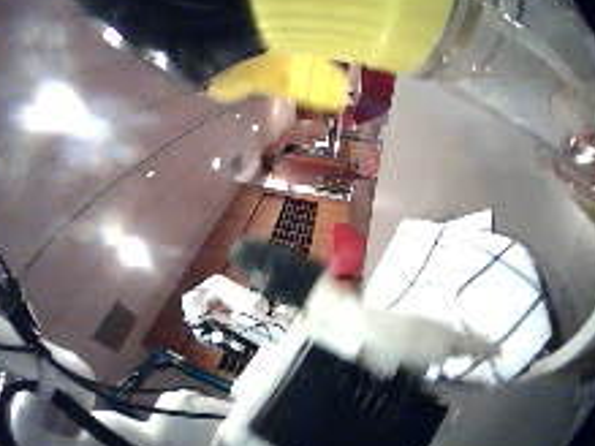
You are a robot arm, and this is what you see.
Tell me which of the point at (115, 305) and the point at (107, 191) is more distant from the lens.
point at (115, 305)
Tell me which of the point at (85, 189) and the point at (112, 148) is more distant from the lens.
point at (112, 148)
Tell me which of the point at (270, 229) and the point at (150, 273) is more distant from the lens.
point at (270, 229)
How far is the point at (267, 123) from me, looking through this camera in m? Just the number.
5.92
Length of the straight line joining the point at (85, 189) and the point at (107, 191) in m? Just the number.
0.27
